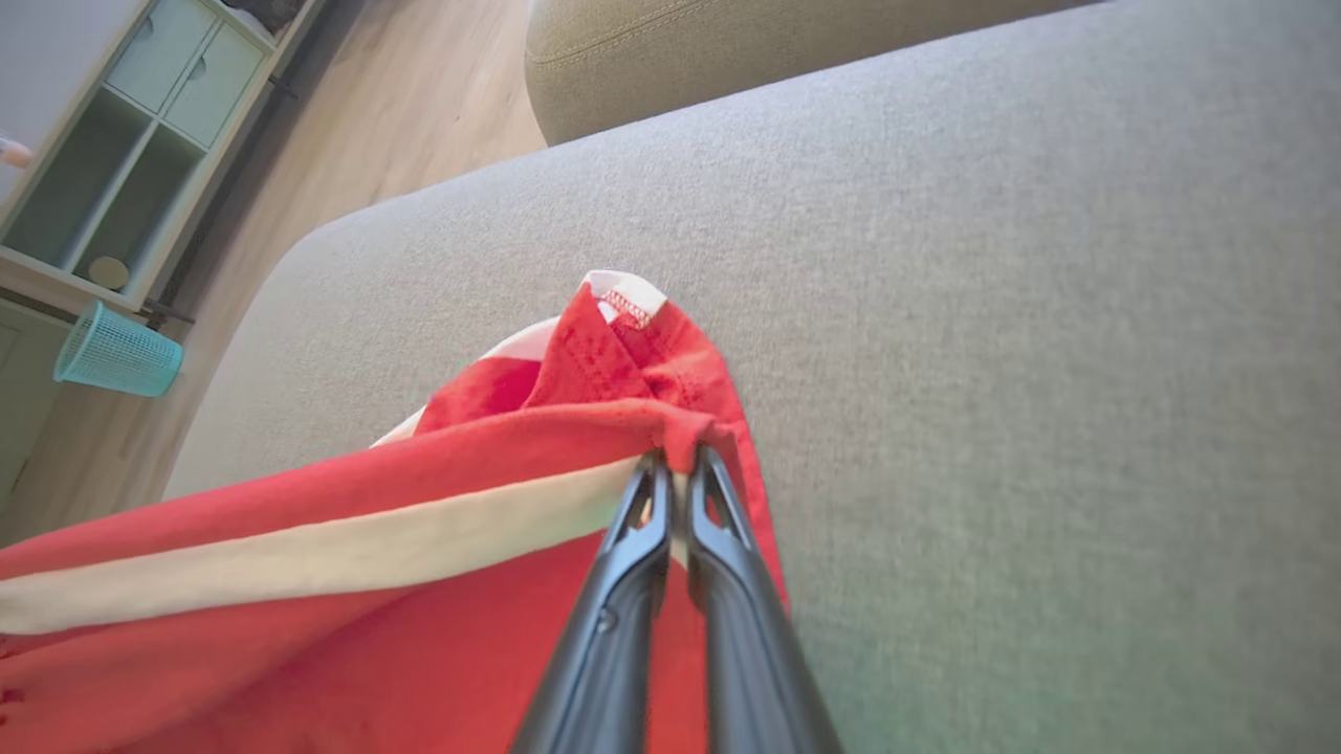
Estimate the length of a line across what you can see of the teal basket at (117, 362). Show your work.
Real span ~ 21.1 cm
Edges: (105, 387), (138, 323)
Span in the image = sqrt((138 - 105)**2 + (387 - 323)**2) = 72 px
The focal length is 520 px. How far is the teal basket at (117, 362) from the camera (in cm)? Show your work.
Distance from the camera = focal length * real span / span in the image = 520 * 21.1 / 72 = 152.4 cm
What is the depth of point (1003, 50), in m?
0.18
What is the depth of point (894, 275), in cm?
16.7
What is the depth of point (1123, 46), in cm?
16.3
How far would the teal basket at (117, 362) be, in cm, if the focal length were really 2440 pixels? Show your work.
Distance from the camera = focal length * real span / span in the image = 2440 * 21.1 / 72 = 715.1 cm
